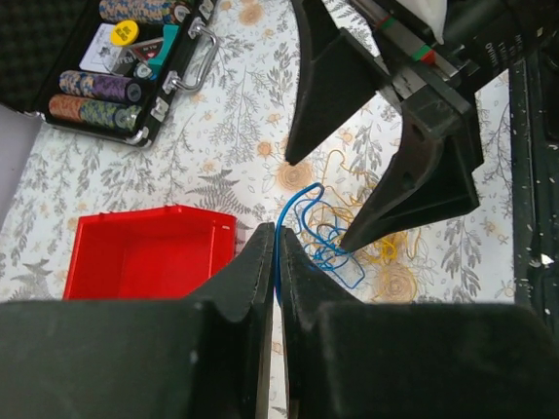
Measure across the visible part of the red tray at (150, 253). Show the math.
Physical span ≈ 18.4 cm
Opposite edges: (72, 253), (234, 250)
Span in the image = √((234 - 72)² + (253 - 250)²) = 162 px
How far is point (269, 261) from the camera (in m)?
0.103
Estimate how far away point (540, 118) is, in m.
0.400
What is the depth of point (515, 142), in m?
0.401
